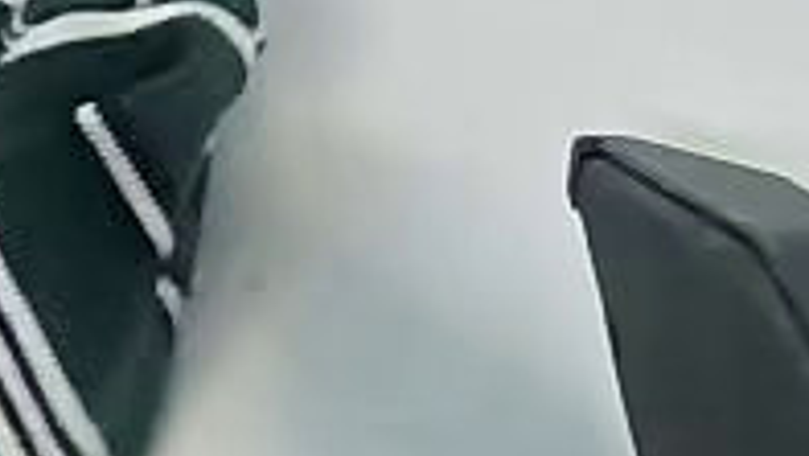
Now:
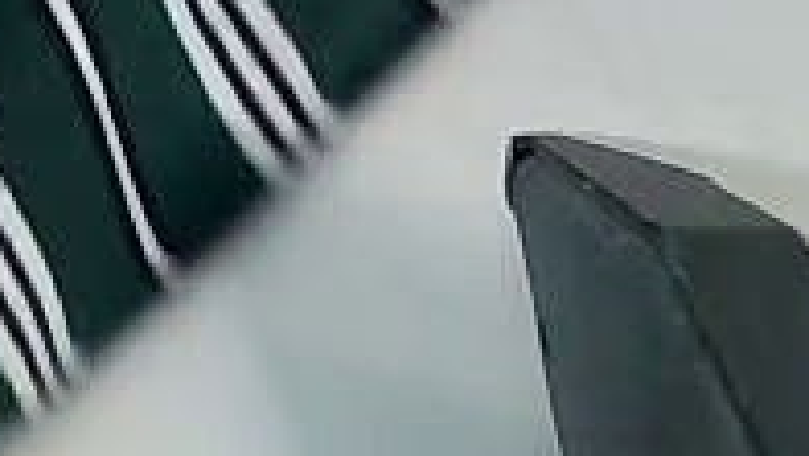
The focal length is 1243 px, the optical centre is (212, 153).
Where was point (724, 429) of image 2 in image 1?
on the gripper
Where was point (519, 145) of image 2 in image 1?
on the gripper
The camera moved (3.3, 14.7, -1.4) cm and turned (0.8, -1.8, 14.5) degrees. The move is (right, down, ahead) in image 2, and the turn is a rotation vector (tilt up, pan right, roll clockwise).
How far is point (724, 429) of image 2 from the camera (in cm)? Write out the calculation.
Match in image 1: it moves with the camera, so can't triangulate
Depth by eye ≈ 6.1 cm
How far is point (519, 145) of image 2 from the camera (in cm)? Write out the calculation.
Match in image 1: it moves with the camera, so can't triangulate
Depth by eye ≈ 9.5 cm
